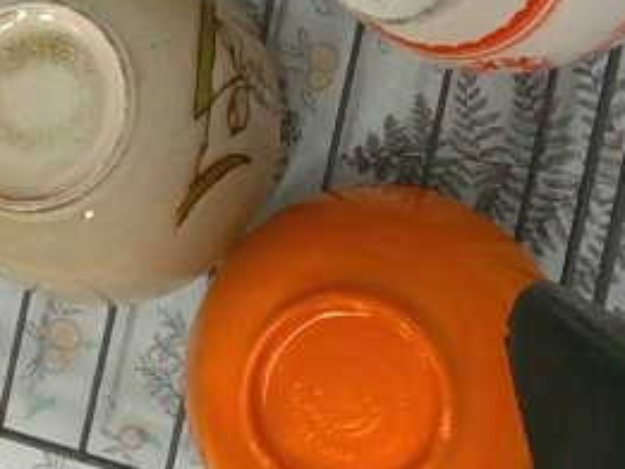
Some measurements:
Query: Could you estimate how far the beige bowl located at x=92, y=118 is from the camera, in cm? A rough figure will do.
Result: Roughly 27cm
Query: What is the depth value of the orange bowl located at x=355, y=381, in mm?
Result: Roughly 267mm
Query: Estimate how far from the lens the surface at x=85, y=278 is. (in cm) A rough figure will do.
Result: Roughly 28cm
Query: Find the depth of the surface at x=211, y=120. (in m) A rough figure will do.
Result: Roughly 0.28m
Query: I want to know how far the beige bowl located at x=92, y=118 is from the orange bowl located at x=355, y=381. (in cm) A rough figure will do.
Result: Roughly 10cm
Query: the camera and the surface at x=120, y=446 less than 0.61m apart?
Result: Yes
